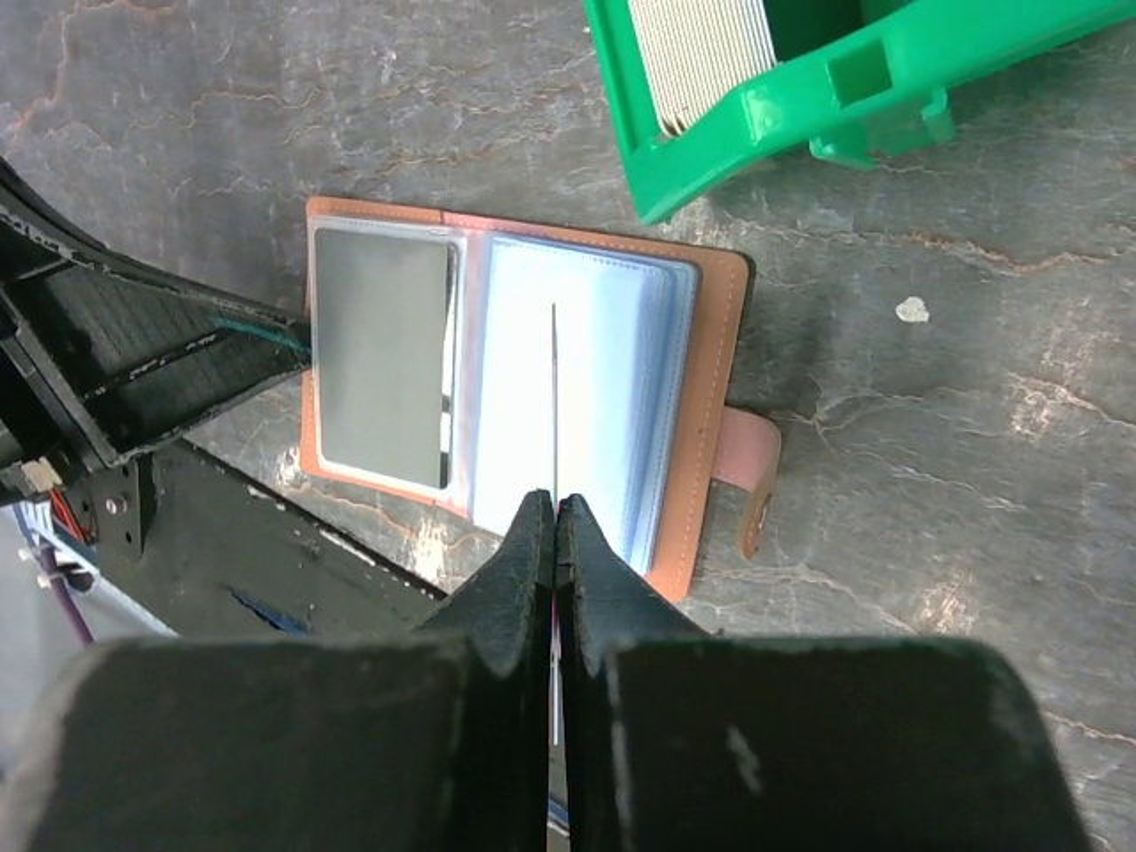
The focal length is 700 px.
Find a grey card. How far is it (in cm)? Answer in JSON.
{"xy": [380, 288], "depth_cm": 24.0}
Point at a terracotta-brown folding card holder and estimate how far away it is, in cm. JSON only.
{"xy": [719, 442], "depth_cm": 19.8}
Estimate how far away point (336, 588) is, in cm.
30.3
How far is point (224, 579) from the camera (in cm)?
34.1
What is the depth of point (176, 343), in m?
0.232
